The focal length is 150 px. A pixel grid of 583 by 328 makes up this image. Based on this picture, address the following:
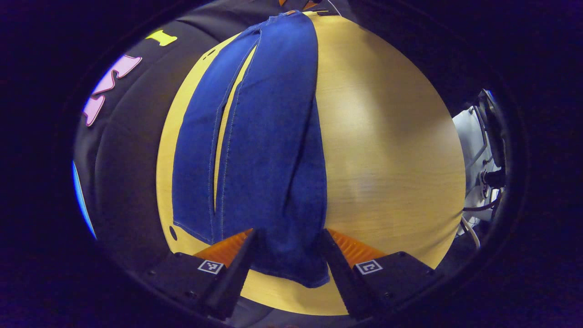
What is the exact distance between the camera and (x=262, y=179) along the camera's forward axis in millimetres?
170

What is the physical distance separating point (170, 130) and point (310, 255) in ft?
1.707

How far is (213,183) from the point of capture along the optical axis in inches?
8.15

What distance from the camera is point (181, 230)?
0.814ft

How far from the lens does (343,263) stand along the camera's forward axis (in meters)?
0.073

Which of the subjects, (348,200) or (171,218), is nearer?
(348,200)

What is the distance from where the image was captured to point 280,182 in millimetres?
159

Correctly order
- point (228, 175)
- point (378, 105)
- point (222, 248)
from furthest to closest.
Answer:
point (228, 175) → point (378, 105) → point (222, 248)

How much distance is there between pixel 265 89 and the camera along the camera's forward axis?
190 millimetres

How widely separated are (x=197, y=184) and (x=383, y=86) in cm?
33.7

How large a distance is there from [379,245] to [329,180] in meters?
0.103

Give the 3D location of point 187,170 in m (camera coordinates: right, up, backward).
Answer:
(-0.210, -0.008, -0.244)

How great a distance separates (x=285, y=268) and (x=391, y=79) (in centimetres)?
30.9

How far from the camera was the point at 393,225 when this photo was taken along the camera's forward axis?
112mm

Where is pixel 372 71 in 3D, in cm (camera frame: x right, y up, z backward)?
(11.3, 15.0, -13.6)

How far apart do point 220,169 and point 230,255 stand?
148mm

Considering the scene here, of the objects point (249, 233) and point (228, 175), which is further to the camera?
point (228, 175)

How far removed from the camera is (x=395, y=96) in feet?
0.407

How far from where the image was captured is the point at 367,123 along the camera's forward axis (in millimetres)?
136

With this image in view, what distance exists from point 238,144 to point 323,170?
0.400 ft

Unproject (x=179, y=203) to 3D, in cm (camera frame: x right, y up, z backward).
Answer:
(-24.8, -9.3, -24.6)

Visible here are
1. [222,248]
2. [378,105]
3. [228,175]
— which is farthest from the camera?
[228,175]

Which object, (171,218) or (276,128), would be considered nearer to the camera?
(276,128)
